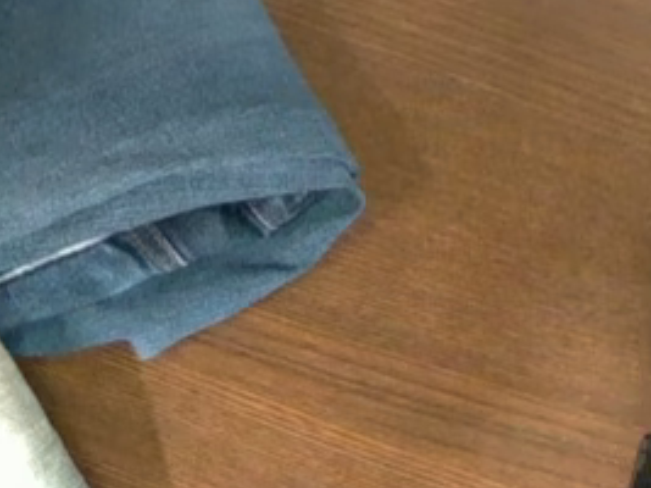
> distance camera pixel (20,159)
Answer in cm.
about 30.2cm
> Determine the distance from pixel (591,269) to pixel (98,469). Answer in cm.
about 23.7cm
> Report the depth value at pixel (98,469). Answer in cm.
about 32.4cm
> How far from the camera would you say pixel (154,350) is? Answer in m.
about 0.332m
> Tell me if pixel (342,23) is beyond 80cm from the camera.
no
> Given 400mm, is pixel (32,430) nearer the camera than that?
yes
